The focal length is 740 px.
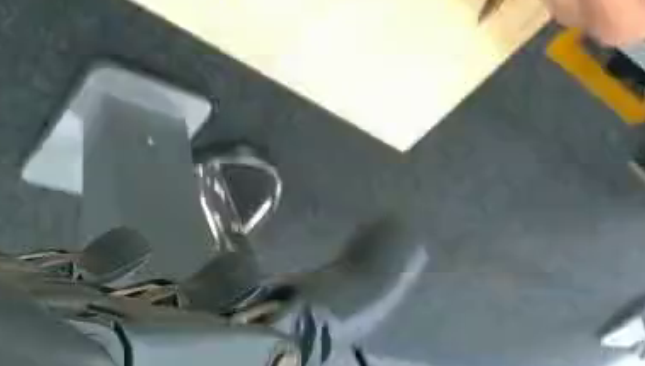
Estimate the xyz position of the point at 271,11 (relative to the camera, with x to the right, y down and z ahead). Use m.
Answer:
(-0.032, -0.105, 0.444)

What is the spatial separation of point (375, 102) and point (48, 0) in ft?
2.806

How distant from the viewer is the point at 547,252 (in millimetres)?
2694

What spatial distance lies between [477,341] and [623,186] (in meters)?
0.856

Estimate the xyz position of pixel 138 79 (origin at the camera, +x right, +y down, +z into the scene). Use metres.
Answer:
(-0.349, -0.196, 1.350)

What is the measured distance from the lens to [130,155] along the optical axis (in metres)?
1.275

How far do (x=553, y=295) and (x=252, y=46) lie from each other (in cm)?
273.1

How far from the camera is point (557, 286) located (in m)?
2.939

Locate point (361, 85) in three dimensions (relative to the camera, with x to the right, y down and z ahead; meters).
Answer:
(0.026, -0.069, 0.529)

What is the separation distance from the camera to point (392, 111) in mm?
562

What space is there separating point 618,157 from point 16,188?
1.787m

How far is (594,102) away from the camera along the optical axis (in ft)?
6.952

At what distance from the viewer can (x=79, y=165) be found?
1.457 metres

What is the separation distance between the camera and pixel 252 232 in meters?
1.922

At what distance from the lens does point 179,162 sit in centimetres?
134.5

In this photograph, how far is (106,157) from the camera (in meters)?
1.248

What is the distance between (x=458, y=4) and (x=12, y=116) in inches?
42.14

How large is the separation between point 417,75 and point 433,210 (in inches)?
65.54
